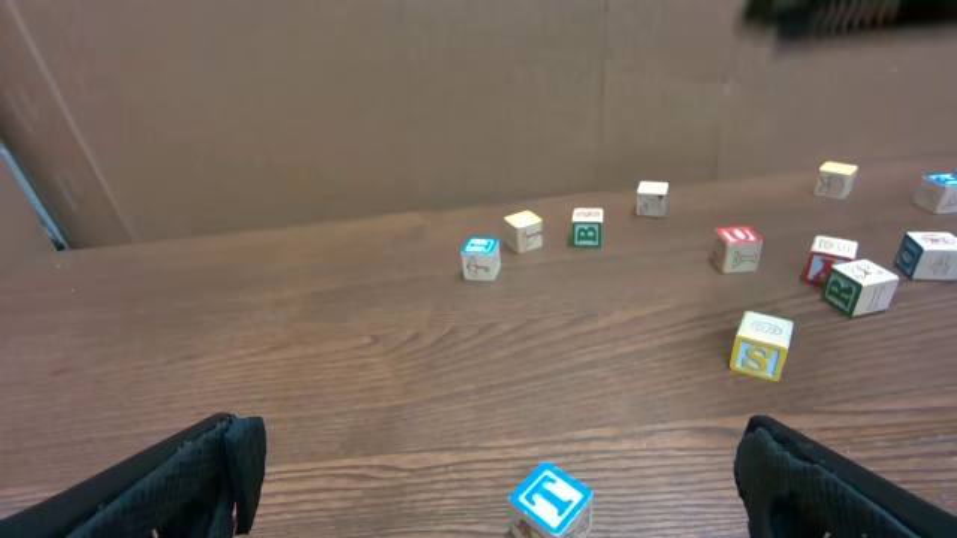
Distance of the pale cube at (480, 251) from the lens?
45.0 cm.
Pick the farther one: the green-marked cube at (586, 215) or the blue-faced cube at (549, 501).
The green-marked cube.
Not the pixel distance, the real one: how far is the pale cube at (480, 251) from the green-marked cube at (586, 215)?
12.2 cm.
